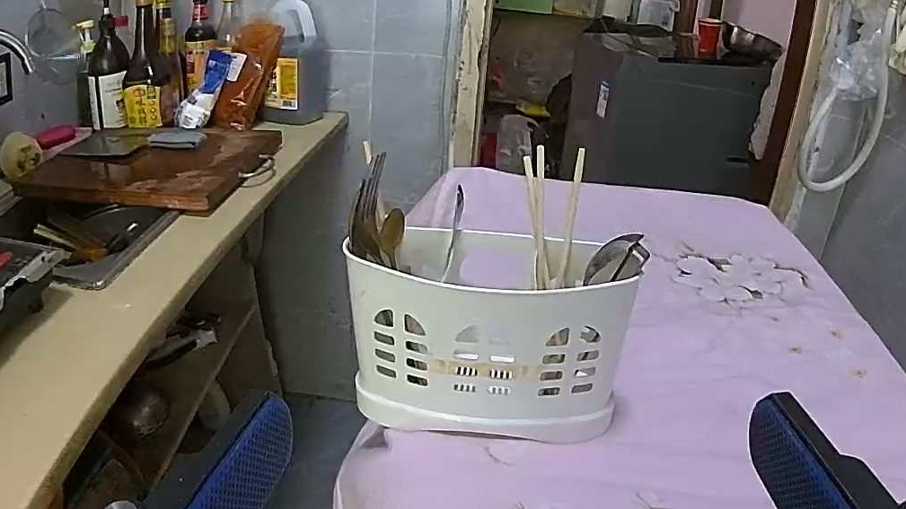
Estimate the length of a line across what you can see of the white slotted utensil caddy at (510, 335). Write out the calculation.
Physical size ≈ 17.3 cm
Opposite edges: (354, 323), (622, 345)
Size in pixels = √((622 − 354)² + (345 − 323)²) = 269 px
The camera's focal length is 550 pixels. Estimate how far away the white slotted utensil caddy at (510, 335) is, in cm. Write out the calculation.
Distance from the camera = focal length × physical size ÷ size in pixels = 550 × 17.3 ÷ 269 = 35.4 cm
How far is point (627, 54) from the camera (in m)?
1.338
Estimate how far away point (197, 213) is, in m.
0.578
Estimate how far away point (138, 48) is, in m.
0.740
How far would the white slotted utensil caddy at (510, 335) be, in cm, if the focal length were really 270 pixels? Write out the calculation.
Distance from the camera = focal length × physical size ÷ size in pixels = 270 × 17.3 ÷ 269 = 17.4 cm
